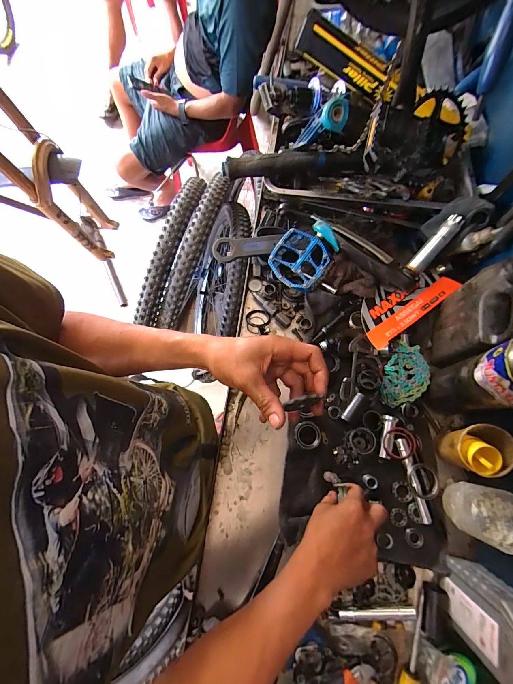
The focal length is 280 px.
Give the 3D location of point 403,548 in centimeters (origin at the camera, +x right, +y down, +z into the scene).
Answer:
(22.9, 32.1, 44.2)

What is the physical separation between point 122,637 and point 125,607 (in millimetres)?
18

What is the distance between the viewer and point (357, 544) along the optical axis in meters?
0.35

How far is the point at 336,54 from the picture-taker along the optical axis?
47.8 cm

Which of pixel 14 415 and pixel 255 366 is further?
pixel 255 366

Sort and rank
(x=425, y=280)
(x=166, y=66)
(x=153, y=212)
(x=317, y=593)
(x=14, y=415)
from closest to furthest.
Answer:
(x=14, y=415) → (x=317, y=593) → (x=425, y=280) → (x=166, y=66) → (x=153, y=212)

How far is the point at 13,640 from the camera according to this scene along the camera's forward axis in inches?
5.71

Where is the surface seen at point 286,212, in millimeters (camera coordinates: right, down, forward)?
(64, -278, 609)

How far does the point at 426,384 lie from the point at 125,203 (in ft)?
6.14

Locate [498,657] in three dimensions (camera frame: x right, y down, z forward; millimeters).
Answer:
(269, 350, 316)

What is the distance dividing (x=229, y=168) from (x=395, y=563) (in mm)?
715

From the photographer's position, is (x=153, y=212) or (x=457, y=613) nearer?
(x=457, y=613)

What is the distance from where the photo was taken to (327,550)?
13.60 inches

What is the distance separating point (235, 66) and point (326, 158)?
0.79 meters

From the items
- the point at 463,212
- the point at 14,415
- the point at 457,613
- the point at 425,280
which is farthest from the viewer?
the point at 425,280

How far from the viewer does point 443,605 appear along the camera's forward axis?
40.7cm

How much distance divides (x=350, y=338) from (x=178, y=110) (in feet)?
3.96

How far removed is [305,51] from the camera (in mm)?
485

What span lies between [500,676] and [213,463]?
40.6 cm

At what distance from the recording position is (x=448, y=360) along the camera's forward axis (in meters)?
0.46

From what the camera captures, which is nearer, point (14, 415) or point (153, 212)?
point (14, 415)

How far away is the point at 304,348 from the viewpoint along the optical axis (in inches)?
12.16

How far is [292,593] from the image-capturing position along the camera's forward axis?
12.57 inches
